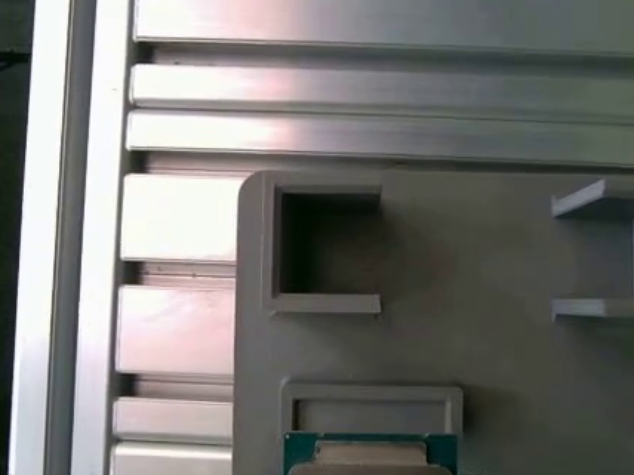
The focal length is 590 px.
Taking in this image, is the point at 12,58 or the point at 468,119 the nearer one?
the point at 468,119

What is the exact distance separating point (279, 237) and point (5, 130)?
1.12 m

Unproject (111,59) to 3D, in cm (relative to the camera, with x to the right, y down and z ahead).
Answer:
(-7.4, -6.4, 21.9)

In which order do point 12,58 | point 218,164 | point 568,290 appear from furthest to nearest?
point 12,58, point 218,164, point 568,290

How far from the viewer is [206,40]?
0.22 m

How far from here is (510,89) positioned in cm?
21.1

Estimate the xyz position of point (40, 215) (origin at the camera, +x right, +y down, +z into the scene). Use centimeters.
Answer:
(-9.9, -0.8, 21.4)

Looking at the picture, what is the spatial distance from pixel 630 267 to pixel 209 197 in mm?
148

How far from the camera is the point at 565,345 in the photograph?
0.19 meters

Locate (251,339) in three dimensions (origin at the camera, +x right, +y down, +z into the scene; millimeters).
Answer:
(-22, 35, 199)

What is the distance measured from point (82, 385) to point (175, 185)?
0.258ft

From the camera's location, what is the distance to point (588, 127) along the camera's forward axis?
0.21m

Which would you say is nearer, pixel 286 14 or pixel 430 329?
pixel 430 329

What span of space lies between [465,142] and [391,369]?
8.4cm

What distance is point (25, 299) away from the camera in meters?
0.21

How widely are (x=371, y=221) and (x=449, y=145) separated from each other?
40 millimetres

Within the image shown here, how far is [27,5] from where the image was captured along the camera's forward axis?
114.2cm

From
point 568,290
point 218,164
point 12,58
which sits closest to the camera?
point 568,290

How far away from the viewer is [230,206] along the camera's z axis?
21.2 centimetres

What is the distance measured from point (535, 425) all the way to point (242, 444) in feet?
0.32

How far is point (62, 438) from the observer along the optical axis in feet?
0.68

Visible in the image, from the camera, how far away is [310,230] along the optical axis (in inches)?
7.93
